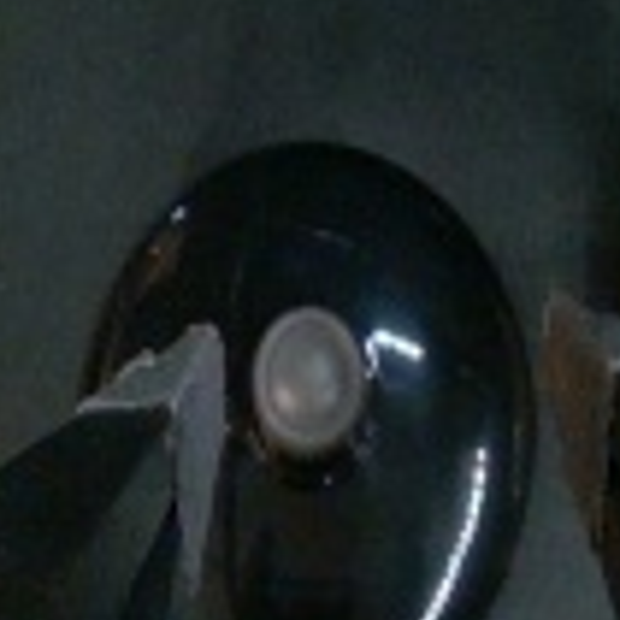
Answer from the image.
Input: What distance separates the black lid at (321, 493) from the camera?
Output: That's 23.8cm.
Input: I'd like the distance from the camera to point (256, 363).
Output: It's 23.2cm away.
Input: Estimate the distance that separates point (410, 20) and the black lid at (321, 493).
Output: 12.5cm
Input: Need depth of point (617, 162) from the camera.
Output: The depth is 28.0cm.
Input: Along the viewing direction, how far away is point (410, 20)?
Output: About 29.8cm from the camera.
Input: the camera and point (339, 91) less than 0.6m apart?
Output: Yes
